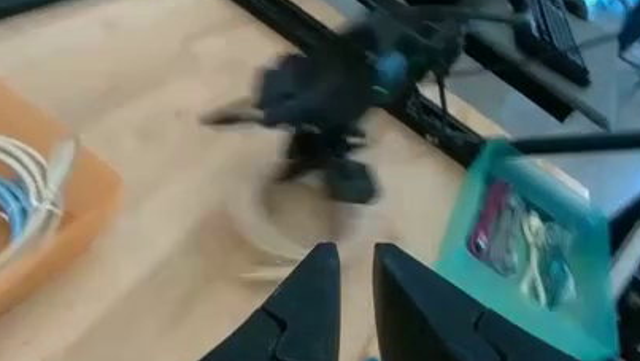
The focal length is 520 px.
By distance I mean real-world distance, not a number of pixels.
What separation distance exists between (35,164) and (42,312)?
0.105 meters

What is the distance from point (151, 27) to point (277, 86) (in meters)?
0.291

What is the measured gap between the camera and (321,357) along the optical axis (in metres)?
0.063

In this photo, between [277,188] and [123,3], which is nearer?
[277,188]

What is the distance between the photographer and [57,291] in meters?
0.368

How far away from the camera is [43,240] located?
336mm

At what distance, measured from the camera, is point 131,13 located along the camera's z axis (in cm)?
62.3

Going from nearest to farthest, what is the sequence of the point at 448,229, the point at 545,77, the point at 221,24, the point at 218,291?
the point at 218,291, the point at 448,229, the point at 221,24, the point at 545,77

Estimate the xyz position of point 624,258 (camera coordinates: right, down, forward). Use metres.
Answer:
(0.381, 0.097, 0.651)

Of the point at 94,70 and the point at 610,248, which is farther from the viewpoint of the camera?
the point at 610,248

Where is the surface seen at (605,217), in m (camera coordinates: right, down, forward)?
(0.383, 0.049, 0.697)

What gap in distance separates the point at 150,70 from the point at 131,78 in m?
0.030

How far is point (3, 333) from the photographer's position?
1.098 ft

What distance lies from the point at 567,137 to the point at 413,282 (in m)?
0.659

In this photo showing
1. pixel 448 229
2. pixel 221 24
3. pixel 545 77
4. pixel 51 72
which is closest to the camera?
pixel 51 72

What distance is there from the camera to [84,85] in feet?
1.679

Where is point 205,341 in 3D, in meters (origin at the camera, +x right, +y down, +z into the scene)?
(-0.088, 0.123, 0.395)

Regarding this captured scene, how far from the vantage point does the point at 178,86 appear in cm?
57.6

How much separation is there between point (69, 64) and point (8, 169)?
6.86 inches

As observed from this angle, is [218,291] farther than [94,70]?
No

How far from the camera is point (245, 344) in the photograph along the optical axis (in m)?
0.064

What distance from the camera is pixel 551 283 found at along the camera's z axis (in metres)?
0.625

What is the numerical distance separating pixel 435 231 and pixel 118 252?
0.361 metres
